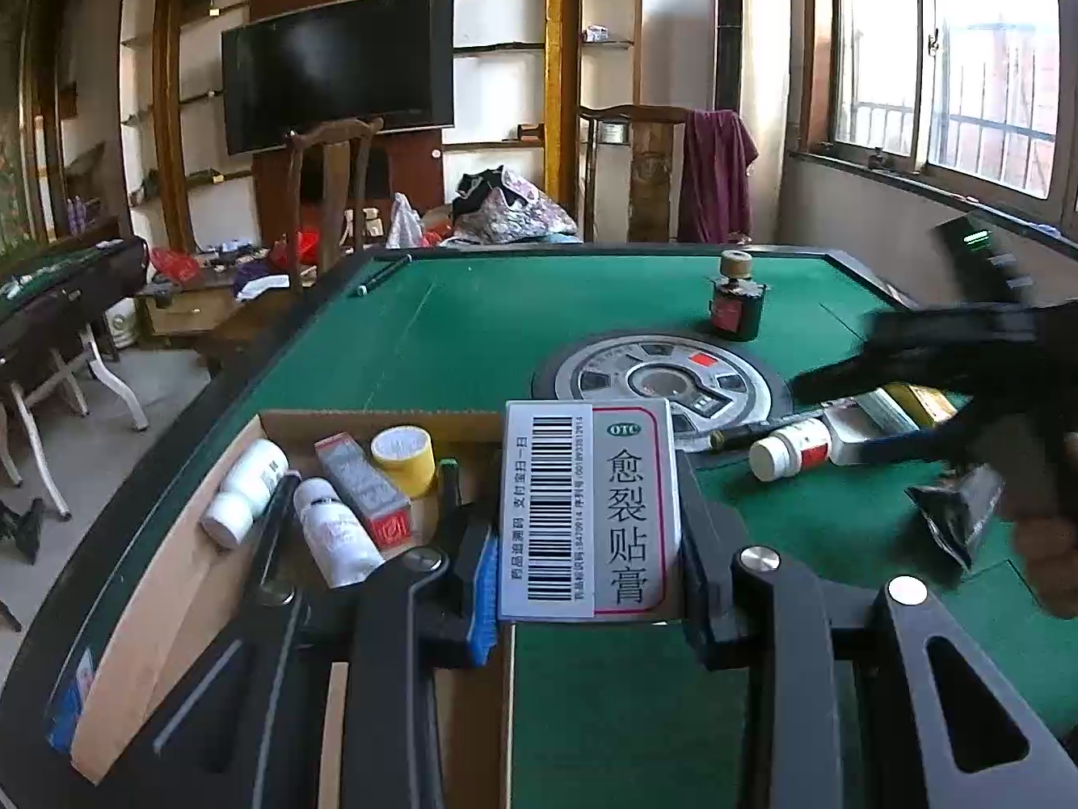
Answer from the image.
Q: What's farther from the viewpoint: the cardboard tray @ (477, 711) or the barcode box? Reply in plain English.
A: The cardboard tray is farther.
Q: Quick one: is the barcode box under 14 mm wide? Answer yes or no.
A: no
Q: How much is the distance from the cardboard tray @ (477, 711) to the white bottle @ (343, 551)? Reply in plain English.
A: Looks like 101 mm.
